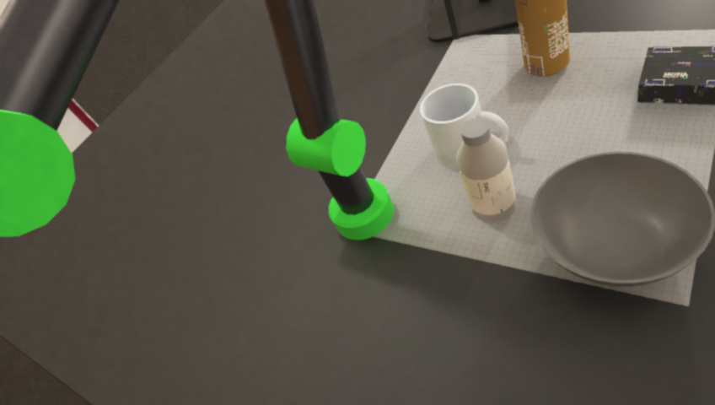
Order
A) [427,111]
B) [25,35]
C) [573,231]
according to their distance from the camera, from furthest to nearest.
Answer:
[427,111], [573,231], [25,35]

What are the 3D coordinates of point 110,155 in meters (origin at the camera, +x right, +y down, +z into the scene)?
(-0.503, -0.095, 1.051)

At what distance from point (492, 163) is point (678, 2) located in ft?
1.501

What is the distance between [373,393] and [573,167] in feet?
1.076

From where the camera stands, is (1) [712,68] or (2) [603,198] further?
(1) [712,68]

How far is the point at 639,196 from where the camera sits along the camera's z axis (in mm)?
559

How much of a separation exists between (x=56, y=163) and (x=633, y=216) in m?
0.542

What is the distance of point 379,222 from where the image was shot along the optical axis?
0.659 m

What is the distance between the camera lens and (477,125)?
1.796 ft

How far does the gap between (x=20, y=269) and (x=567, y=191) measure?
900mm

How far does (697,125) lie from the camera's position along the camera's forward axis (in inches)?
23.98

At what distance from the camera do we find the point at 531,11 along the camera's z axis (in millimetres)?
674

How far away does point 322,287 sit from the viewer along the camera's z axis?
651 mm

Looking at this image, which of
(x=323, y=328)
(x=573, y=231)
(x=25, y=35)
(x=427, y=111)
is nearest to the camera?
(x=25, y=35)

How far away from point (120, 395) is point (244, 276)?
0.212 meters

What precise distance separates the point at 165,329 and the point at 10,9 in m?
0.506

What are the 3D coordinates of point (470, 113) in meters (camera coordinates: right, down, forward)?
(0.140, -0.109, 0.634)

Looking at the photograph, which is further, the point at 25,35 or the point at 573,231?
the point at 573,231

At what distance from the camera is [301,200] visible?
0.767m

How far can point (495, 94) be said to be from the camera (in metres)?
0.766

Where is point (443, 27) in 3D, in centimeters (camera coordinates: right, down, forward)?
(15.2, -30.8, 90.7)

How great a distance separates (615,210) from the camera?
57.0 cm
